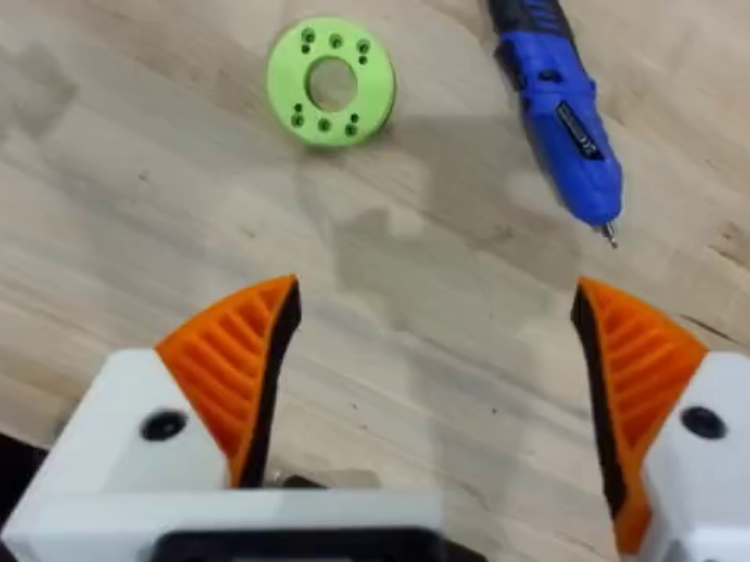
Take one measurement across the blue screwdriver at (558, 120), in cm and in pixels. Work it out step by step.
True size: about 4.9 cm
Opposite edges: (528, 133), (595, 106)
Size in pixels = sqrt((595 - 528)^2 + (133 - 106)^2) = 72 px
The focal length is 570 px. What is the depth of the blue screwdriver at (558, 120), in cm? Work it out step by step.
Distance from the camera = focal length * true size / size in pixels = 570 * 4.9 / 72 = 38.8 cm
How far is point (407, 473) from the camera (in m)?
0.499
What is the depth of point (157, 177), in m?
0.426
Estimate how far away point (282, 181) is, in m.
0.435
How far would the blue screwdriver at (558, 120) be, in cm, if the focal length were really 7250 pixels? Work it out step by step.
Distance from the camera = focal length * true size / size in pixels = 7250 * 4.9 / 72 = 493.4 cm
